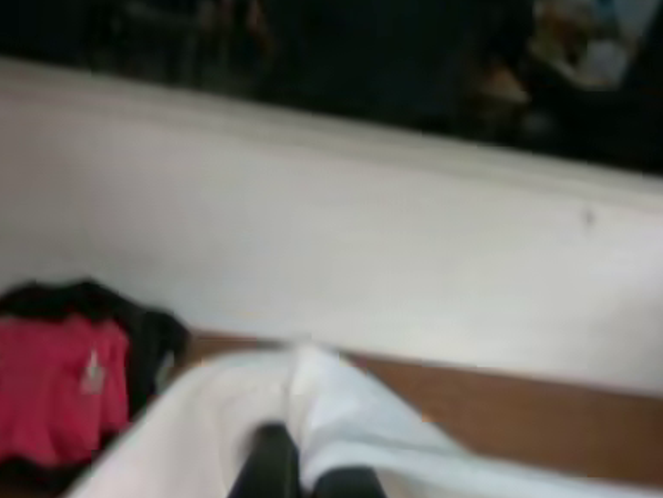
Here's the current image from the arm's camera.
Input: Could you tell me how far apart the spot at pixel (402, 130) and the white wall at (276, 221) really are, in m?
Output: 0.226 meters
Input: Please tell me the depth of the white wall at (276, 221) as seen from the camera. (in m)
Output: 0.834 meters
Input: Depth of the spot at pixel (402, 130) from the viewer, in m?
Output: 0.788 meters
Input: 2 meters — is the spot at pixel (40, 280) closer than that to the camera?
Output: yep
